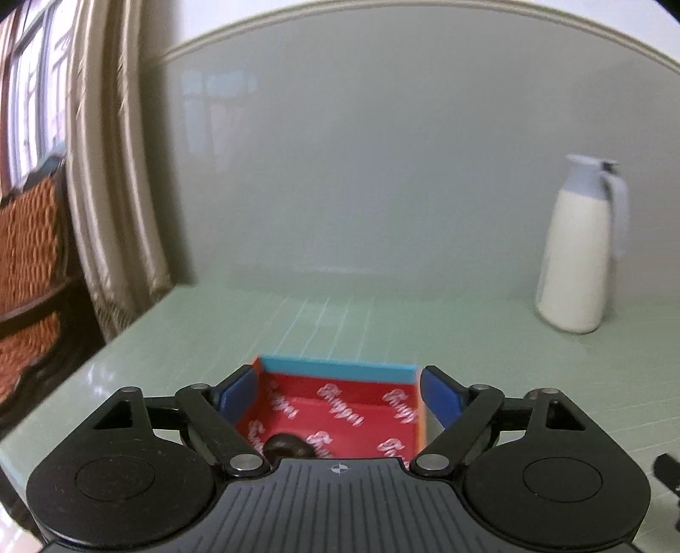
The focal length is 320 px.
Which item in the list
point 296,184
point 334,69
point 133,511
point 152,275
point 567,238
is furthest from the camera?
point 152,275

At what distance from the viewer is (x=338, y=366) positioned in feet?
1.038

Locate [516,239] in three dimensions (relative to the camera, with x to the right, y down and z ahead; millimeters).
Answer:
(315, -97, 497)

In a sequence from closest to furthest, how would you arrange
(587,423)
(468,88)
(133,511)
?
(133,511), (587,423), (468,88)

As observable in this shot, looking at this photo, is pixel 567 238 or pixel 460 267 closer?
pixel 567 238

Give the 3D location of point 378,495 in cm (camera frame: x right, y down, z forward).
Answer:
(0.7, 3.8, 5.1)

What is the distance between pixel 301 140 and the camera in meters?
0.525

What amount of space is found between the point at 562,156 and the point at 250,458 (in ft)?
1.974

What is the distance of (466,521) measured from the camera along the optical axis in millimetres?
42

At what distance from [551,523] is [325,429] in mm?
292

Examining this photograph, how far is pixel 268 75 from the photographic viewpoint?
483mm

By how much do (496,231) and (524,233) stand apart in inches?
2.12

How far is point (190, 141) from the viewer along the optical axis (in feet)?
1.884

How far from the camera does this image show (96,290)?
58.1 cm

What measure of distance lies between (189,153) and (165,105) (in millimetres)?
148

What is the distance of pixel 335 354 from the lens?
0.428 metres

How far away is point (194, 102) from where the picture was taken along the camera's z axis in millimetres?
534

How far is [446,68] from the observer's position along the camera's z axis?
16.09 inches

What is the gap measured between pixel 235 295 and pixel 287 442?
426mm

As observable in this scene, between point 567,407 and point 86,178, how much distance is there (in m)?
0.782

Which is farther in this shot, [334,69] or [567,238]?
[334,69]

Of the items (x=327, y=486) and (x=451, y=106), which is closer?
(x=327, y=486)

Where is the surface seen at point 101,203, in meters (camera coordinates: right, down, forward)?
(-0.511, -0.194, 0.523)
